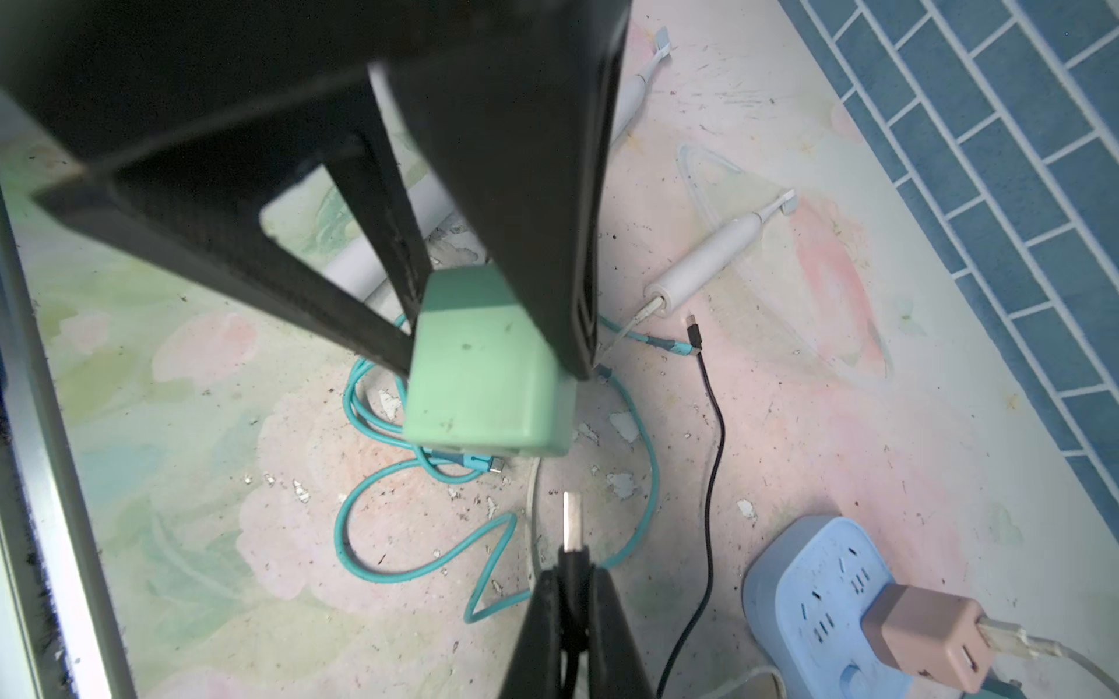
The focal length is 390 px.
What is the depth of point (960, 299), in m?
0.45
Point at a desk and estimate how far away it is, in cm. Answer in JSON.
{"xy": [848, 424], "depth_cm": 32.6}
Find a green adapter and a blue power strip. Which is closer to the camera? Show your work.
Green adapter: at (484, 375), depth ~ 9.7 cm
Blue power strip: at (810, 581), depth ~ 23.4 cm
Comparison: 9.7 < 23.4
Closer: green adapter
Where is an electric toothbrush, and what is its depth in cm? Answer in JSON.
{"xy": [715, 253], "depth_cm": 30.8}
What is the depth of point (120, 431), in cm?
17.6
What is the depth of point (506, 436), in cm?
9.4
